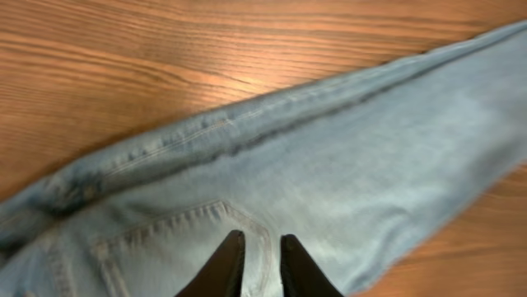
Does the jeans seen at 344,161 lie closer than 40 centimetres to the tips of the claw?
Yes

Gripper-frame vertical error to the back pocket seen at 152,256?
14.2 centimetres down

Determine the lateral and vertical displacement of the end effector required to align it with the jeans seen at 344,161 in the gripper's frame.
9.3 centimetres right / 7.6 centimetres down

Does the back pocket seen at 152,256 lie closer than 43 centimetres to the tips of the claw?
Yes

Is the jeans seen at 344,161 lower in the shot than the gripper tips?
No

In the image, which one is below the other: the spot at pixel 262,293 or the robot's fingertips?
The spot at pixel 262,293

